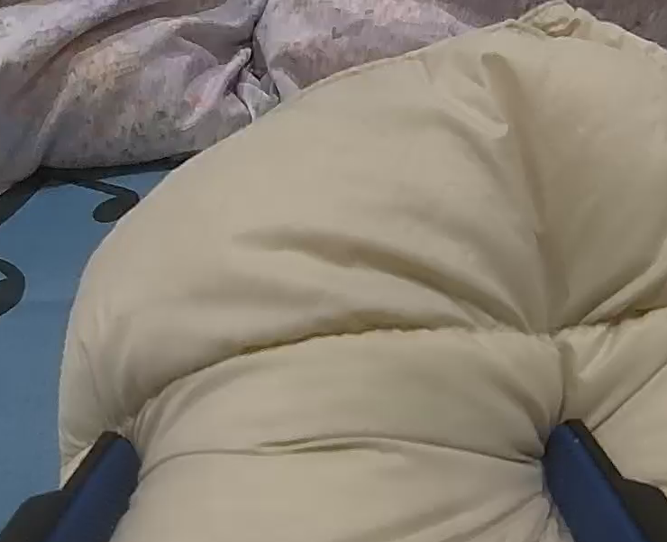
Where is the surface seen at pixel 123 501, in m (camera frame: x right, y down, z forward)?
(-0.039, 0.042, 0.090)

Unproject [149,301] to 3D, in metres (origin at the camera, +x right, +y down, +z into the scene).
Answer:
(-0.035, 0.006, 0.101)

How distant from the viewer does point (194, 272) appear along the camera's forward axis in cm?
9.9

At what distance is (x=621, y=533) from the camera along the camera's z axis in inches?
2.86

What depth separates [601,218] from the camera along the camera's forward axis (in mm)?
104

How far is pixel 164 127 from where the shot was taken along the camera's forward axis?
0.816 feet

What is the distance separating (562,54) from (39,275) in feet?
0.68

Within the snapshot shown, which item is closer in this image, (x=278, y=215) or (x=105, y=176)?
(x=278, y=215)

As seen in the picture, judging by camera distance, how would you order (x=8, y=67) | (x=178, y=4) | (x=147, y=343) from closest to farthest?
(x=147, y=343) < (x=8, y=67) < (x=178, y=4)

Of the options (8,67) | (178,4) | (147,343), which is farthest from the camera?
(178,4)

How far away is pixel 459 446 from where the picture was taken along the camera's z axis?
0.295 feet

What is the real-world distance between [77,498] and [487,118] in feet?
0.34

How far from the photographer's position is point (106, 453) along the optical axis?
0.301ft

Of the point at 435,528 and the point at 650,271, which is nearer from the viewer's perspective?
the point at 435,528

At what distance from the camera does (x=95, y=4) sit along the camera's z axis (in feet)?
0.72

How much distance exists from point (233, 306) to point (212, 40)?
8.12 inches

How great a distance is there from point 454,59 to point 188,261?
71 millimetres

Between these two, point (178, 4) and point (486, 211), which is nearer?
point (486, 211)

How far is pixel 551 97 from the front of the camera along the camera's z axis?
10.7cm

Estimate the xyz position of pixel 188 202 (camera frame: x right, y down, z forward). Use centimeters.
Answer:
(-3.0, -1.4, 11.0)

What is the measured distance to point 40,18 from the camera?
21.6cm

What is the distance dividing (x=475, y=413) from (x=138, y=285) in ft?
0.22
